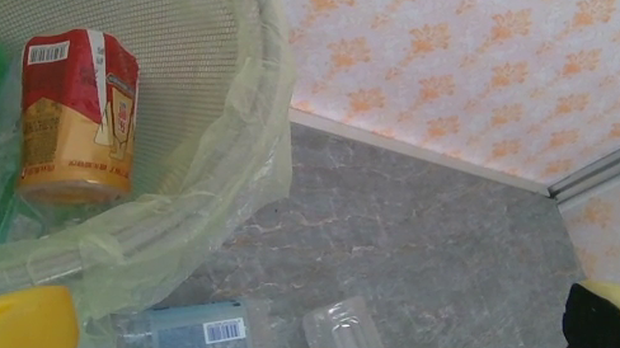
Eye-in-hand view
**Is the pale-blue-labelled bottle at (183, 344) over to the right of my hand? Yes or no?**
No

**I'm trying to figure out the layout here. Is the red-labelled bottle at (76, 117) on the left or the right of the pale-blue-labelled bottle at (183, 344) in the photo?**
Left

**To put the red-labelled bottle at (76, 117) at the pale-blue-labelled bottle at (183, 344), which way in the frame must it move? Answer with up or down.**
Down

